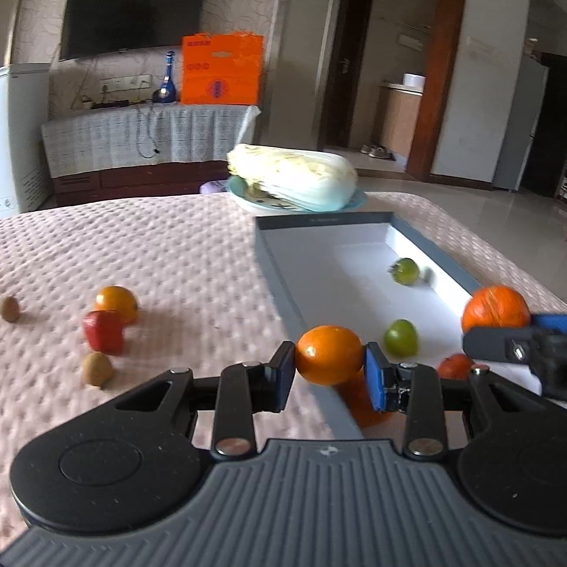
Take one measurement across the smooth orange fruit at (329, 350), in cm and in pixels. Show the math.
Real span ≈ 2.7 cm
Endpoints: (327, 385), (331, 325)
Span in pixels = √((331 - 327)² + (385 - 325)²) = 60 px
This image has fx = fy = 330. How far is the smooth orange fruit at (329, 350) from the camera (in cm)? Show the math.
Distance = focal length · real span / span in pixels = 330 · 2.7 / 60 = 14.9 cm
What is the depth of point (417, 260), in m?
0.358
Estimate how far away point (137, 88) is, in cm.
148.5
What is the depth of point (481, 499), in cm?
4.2
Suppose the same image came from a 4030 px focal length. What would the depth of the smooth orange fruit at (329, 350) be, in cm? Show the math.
Distance = focal length · real span / span in pixels = 4030 · 2.7 / 60 = 181.3 cm
